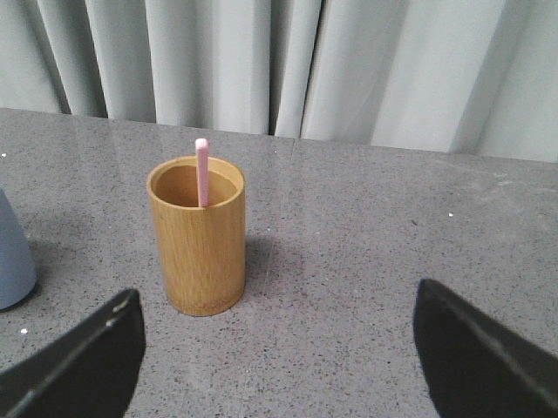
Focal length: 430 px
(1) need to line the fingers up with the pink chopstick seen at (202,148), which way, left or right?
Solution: left
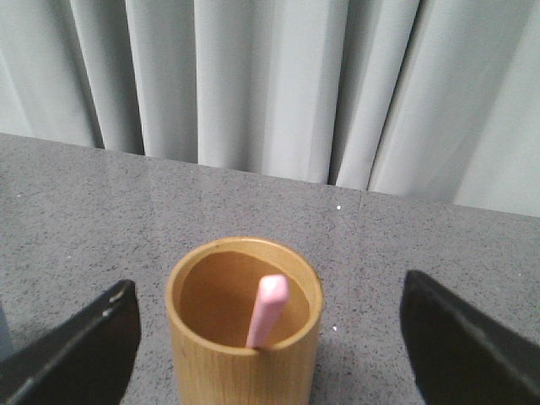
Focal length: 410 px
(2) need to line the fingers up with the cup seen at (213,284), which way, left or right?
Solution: left
